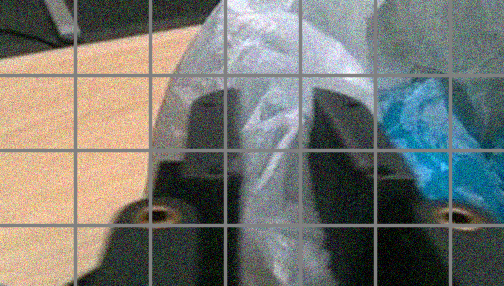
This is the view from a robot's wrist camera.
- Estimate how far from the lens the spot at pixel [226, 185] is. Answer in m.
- 0.078 meters
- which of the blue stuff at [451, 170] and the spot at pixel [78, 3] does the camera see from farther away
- the spot at pixel [78, 3]
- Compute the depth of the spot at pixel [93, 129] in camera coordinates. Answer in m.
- 0.415 meters
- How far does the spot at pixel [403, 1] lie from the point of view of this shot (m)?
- 0.226 meters
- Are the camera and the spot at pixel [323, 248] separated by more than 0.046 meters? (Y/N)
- Y
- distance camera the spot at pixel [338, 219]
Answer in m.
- 0.089 meters
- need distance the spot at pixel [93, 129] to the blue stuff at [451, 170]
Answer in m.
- 0.294 meters
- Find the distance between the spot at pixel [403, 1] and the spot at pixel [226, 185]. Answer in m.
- 0.176 meters
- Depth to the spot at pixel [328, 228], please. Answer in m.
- 0.094 meters
